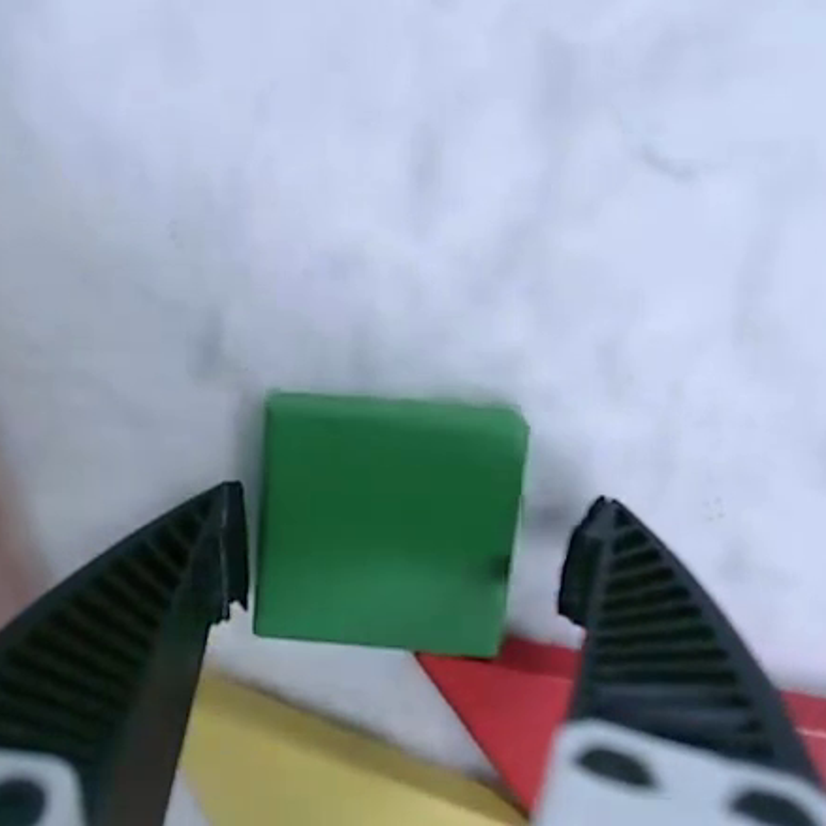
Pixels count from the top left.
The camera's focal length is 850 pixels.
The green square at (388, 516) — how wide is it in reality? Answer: Around 36 millimetres.
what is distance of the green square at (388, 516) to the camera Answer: Around 117 millimetres.
